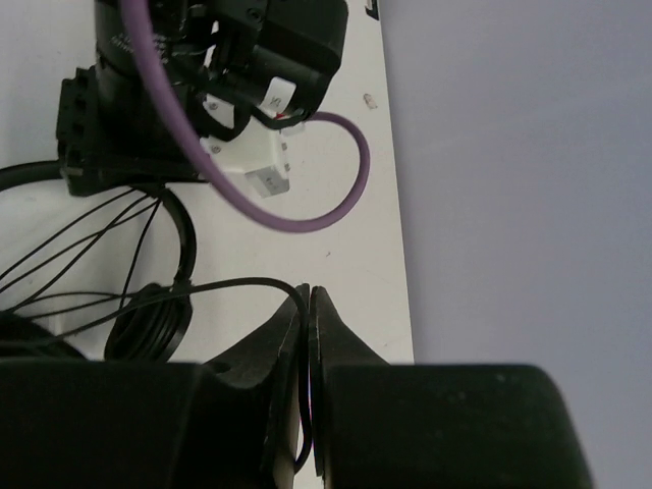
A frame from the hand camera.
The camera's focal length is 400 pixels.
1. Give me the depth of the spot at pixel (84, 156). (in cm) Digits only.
24.2
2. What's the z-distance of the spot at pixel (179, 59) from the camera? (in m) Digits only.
0.203
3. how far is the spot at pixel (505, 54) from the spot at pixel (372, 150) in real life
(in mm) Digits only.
222
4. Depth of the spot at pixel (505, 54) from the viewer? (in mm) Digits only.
536
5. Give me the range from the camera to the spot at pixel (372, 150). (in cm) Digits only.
62.7
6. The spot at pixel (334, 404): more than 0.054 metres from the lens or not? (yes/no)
no
